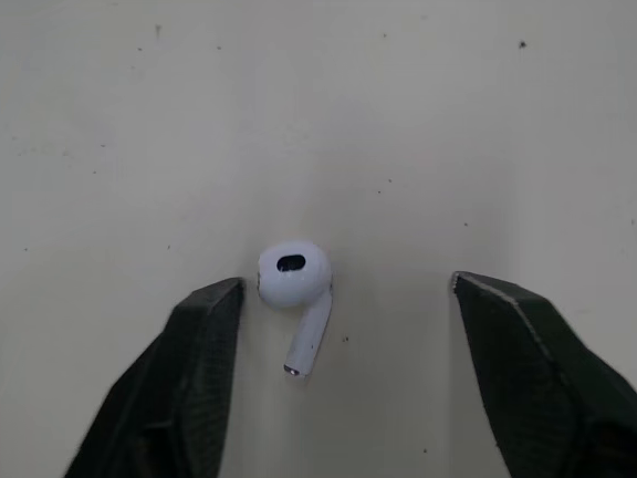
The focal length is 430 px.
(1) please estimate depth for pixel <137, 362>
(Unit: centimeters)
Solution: About 7.4 centimeters.
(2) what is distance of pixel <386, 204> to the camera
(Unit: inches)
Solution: About 4.0 inches.
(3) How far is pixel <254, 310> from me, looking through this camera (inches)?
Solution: About 4.0 inches.
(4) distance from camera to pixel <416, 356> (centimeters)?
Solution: About 10.2 centimeters.
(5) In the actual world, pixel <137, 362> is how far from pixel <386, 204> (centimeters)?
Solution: About 6.3 centimeters.
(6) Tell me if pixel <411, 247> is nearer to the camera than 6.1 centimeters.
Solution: No.
